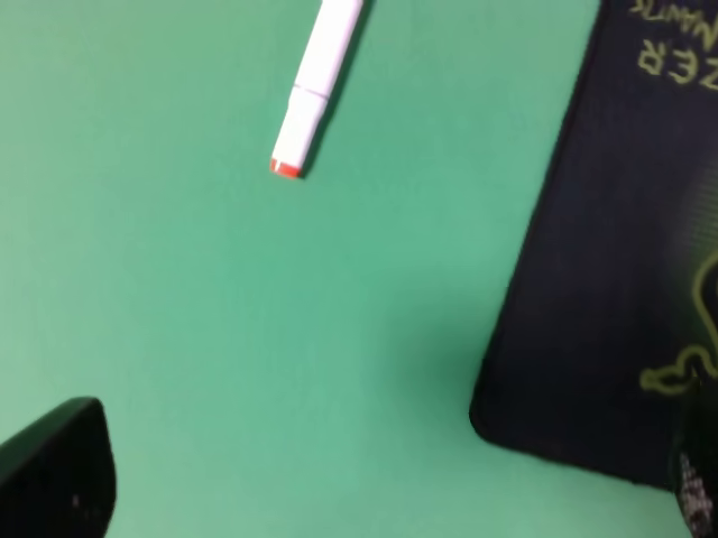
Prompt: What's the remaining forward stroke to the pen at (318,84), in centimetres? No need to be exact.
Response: 19 cm or so.

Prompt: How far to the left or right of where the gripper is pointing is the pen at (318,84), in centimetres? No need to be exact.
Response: Something like 2 cm left.

